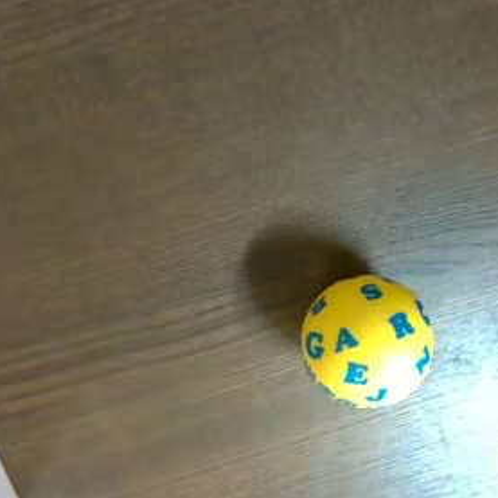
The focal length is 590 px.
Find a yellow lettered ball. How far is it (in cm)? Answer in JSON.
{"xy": [369, 335], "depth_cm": 26.6}
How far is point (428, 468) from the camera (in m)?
0.35
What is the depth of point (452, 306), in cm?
33.3
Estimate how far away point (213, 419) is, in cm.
32.9
